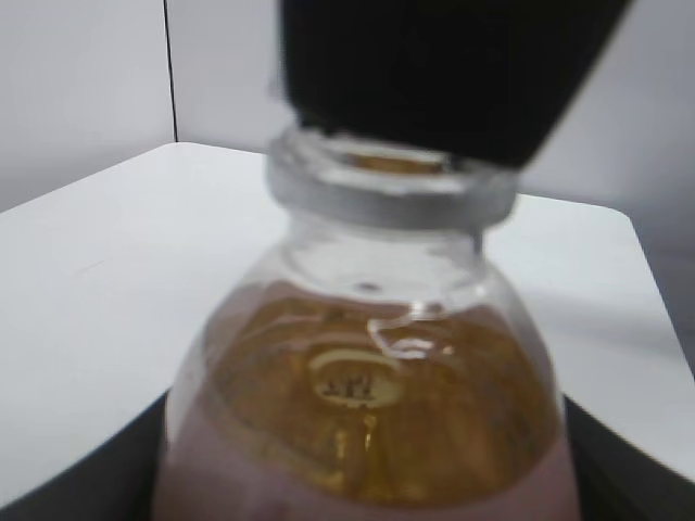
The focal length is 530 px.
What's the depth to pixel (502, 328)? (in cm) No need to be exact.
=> It's roughly 36 centimetres from the lens.
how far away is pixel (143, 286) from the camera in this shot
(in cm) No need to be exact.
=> 38 centimetres from the camera.
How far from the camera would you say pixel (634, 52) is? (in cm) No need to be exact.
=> It's roughly 50 centimetres from the lens.
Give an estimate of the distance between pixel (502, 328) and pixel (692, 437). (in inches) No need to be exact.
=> roughly 5 inches
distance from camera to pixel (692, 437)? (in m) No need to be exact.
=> Somewhere near 0.29 metres.
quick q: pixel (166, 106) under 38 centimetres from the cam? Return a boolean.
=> False
